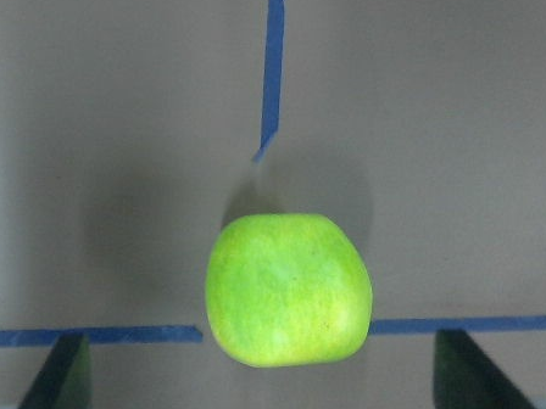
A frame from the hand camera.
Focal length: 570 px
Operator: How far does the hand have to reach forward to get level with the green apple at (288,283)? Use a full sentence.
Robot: The approach-axis offset between the TCP and the green apple at (288,283) is 0.096m.
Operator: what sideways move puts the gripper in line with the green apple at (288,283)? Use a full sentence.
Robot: Measured sideways from the fingers, the position of the green apple at (288,283) is 0.021m right.
